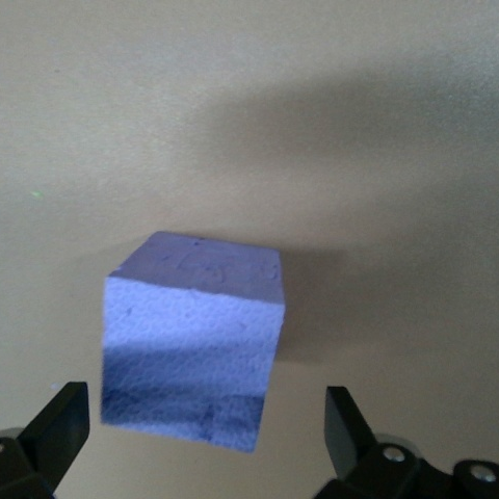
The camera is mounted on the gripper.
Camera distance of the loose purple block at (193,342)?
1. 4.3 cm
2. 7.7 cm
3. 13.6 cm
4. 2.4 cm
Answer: 3
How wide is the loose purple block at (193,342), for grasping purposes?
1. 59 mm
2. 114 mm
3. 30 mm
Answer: 1
